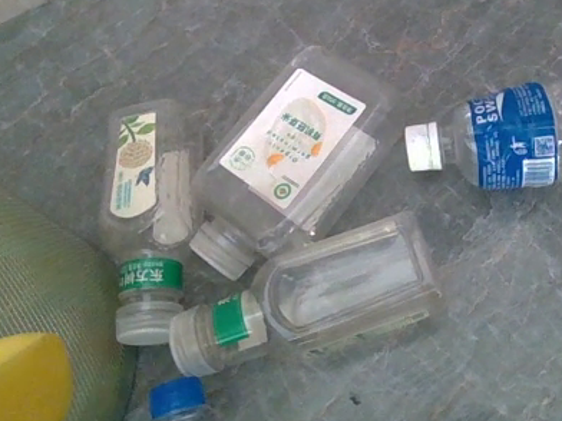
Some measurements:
Q: Say the green-banded bottle at pixel column 146, row 192 is blown leftward. Does it drift toward the edge or the middle of the image?
A: the edge
Q: Reading the image from its left edge, does the green-banded bottle at pixel column 146, row 192 come later than the blue-label bottle at pixel column 555, row 135?
A: no
Q: Suppose the blue-label bottle at pixel column 555, row 135 gets carried past the white-label bottle at pixel column 290, row 149 to its far side. Would it go left or right across the image?
A: left
